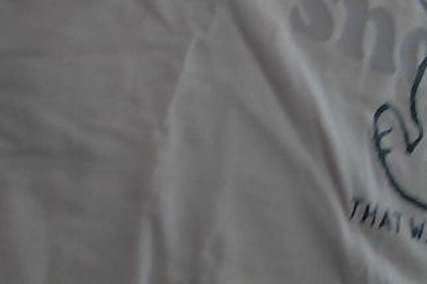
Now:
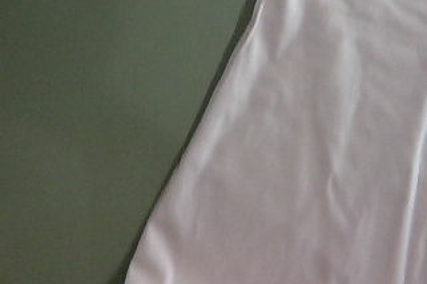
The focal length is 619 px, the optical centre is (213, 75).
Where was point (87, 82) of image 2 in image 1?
out of view
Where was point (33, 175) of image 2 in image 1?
out of view
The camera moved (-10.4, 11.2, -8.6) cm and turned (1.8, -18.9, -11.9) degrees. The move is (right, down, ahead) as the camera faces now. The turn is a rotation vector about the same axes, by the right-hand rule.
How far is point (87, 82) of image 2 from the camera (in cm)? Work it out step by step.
Match in image 1: out of view, so can't triangulate
Depth by eye ≈ 27.2 cm
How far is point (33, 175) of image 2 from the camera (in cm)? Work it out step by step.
Match in image 1: out of view, so can't triangulate
Depth by eye ≈ 26.5 cm
